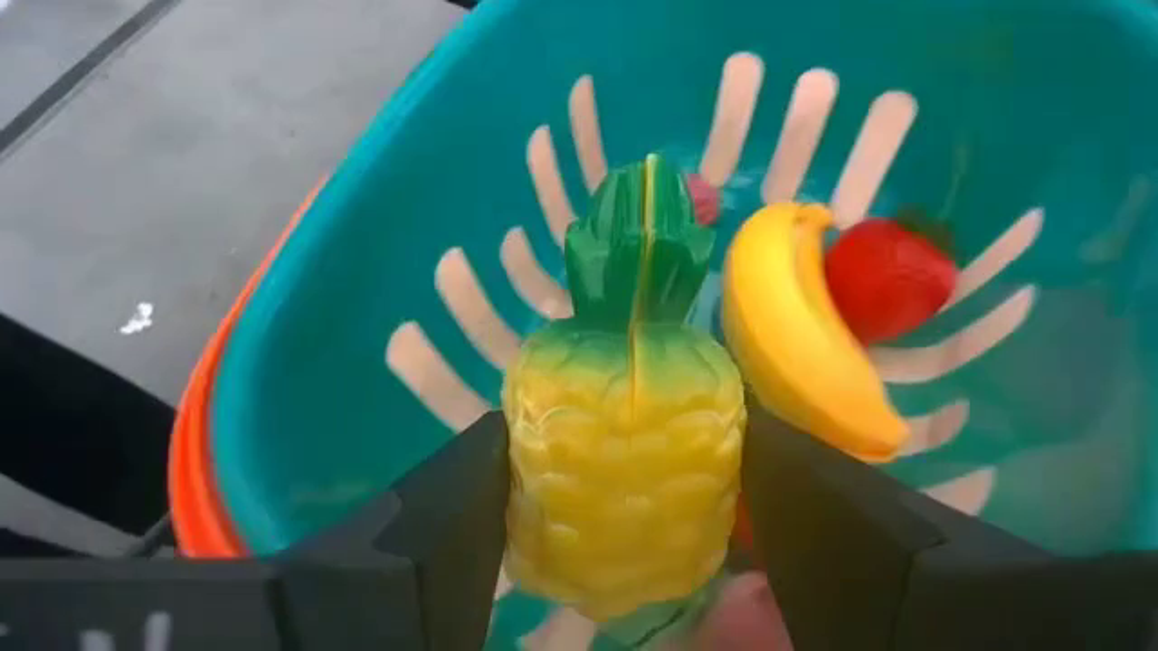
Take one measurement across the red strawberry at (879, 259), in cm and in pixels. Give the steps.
True size ~ 3.6 cm
Opposite edges: (858, 225), (920, 324)
Apparent size = sqrt((920 - 858)**2 + (324 - 225)**2) = 117 px
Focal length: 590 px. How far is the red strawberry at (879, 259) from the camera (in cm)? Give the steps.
Distance = focal length * true size / apparent size = 590 * 3.6 / 117 = 18.2 cm
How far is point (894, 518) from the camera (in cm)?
6.6
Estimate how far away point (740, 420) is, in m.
0.097
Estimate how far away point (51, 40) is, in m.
1.624
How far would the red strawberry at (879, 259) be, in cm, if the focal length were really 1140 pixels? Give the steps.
Distance = focal length * true size / apparent size = 1140 * 3.6 / 117 = 35.1 cm
